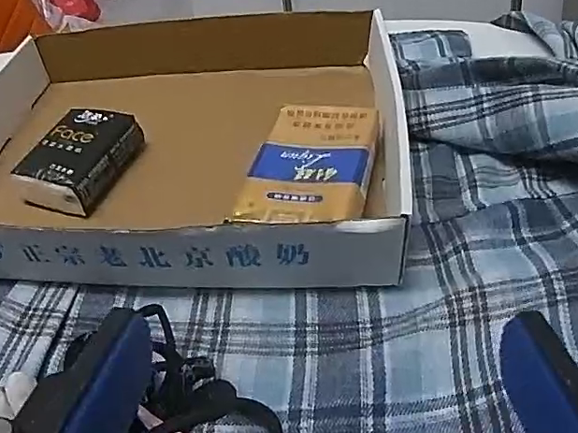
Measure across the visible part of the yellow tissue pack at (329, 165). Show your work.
True size ≈ 5.8 cm
Opposite edges: (252, 162), (372, 168)
Size in pixels = √((372 - 252)² + (168 - 162)²) = 120 px
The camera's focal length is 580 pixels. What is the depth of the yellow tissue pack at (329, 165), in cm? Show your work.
Depth = focal length · true size / size in pixels = 580 · 5.8 / 120 = 28.0 cm
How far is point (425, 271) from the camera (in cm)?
24.0
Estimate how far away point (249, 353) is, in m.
0.211
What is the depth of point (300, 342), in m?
0.215
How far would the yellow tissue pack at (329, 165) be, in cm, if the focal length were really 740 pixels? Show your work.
Depth = focal length · true size / size in pixels = 740 · 5.8 / 120 = 35.8 cm
